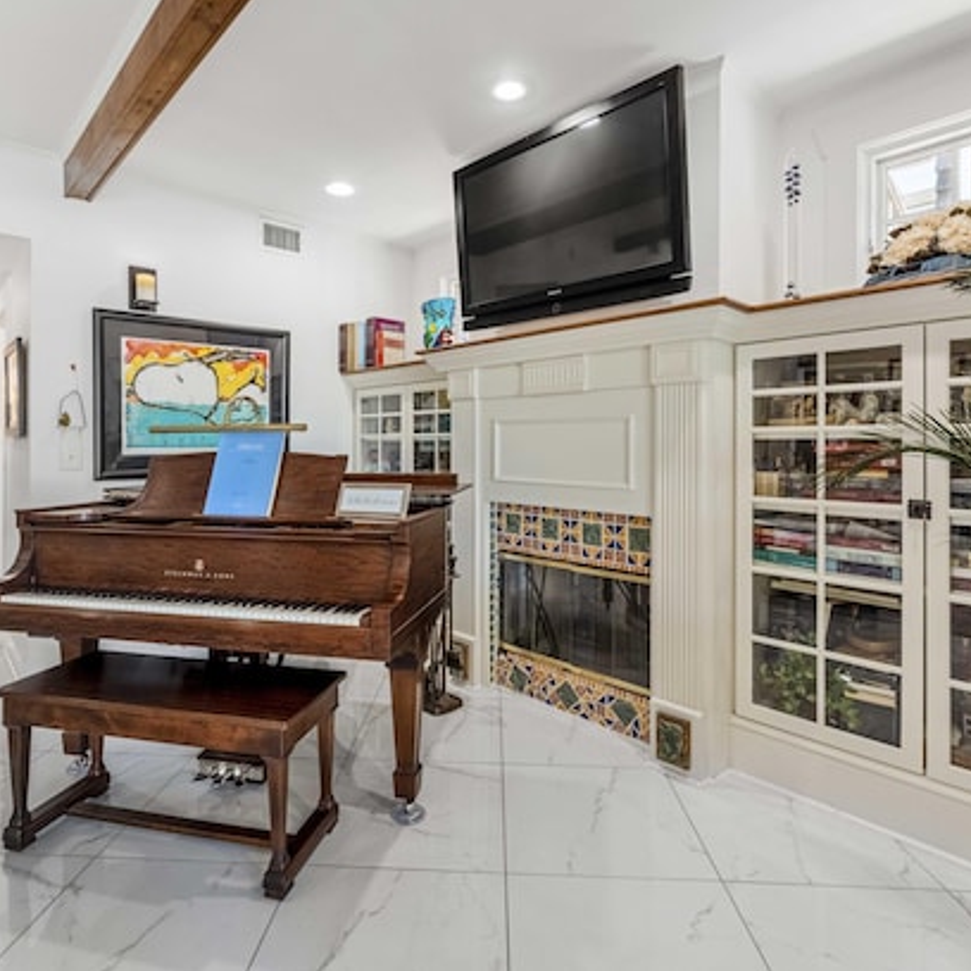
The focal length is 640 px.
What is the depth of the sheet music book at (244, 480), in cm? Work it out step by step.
Opposite edges: (244, 430), (244, 519)
True span ≈ 30.6 cm
Span in the image = 519 - 430 = 89 px
Distance = focal length × true span / span in the image = 640 × 30.6 / 89 = 220.0 cm
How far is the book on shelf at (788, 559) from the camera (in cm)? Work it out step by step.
Opposite edges: (752, 553), (816, 563)
True span ≈ 23.3 cm
Span in the image = √((816 - 752)² + (563 - 553)²) = 65 px
Distance = focal length × true span / span in the image = 640 × 23.3 / 65 = 229.4 cm
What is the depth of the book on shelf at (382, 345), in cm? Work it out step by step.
Opposite edges: (382, 317), (382, 367)
True span ≈ 31.5 cm
Span in the image = 367 - 317 = 50 px
Distance = focal length × true span / span in the image = 640 × 31.5 / 50 = 403.2 cm
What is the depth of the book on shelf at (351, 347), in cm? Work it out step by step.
Opposite edges: (351, 321), (351, 372)
True span ≈ 33.2 cm
Span in the image = 372 - 321 = 51 px
Distance = focal length × true span / span in the image = 640 × 33.2 / 51 = 416.6 cm
